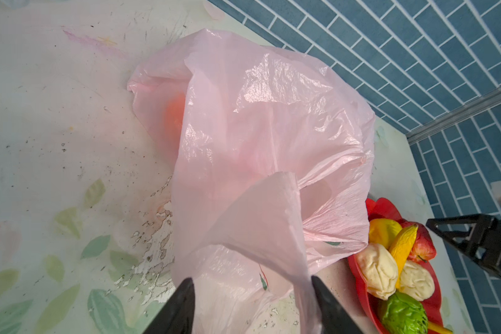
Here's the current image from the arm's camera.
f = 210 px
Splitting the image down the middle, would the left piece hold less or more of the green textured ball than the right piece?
less
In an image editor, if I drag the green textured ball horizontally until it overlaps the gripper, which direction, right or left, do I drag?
left
